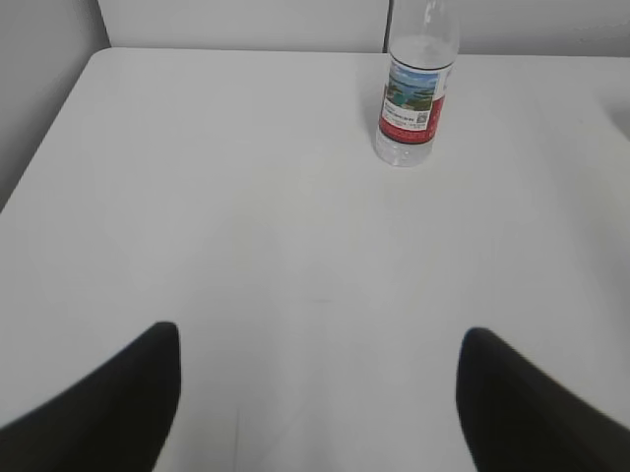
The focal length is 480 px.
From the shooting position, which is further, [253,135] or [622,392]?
[253,135]

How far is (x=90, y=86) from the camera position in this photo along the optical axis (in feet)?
2.079

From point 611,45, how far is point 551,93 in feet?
0.675

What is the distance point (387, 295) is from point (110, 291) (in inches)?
9.33

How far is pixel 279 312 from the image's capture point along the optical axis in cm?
40.4

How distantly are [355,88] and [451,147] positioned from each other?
0.525ft

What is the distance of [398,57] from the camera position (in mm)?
447

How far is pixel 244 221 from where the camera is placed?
47.4cm

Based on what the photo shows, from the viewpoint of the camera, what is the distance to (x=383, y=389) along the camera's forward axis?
361 mm

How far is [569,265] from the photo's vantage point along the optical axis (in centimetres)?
44.5

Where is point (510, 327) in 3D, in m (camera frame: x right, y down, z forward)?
(0.160, 0.088, 0.399)

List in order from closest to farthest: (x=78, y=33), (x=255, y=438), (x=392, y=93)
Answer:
(x=255, y=438) < (x=392, y=93) < (x=78, y=33)

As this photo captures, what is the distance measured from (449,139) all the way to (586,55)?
358mm

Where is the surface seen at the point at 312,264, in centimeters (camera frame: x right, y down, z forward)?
(-0.2, 4.0, 44.0)

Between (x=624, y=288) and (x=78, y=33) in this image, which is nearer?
(x=624, y=288)

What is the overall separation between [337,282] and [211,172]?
19.5cm

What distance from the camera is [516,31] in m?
0.724

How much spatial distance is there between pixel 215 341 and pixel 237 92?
0.360 metres

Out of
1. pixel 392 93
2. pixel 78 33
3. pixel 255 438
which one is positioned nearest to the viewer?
pixel 255 438

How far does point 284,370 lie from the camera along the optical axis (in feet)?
1.215

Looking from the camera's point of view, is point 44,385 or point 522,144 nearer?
point 44,385

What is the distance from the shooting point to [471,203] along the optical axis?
498mm

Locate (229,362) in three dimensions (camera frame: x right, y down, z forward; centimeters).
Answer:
(-6.5, 11.0, 37.4)
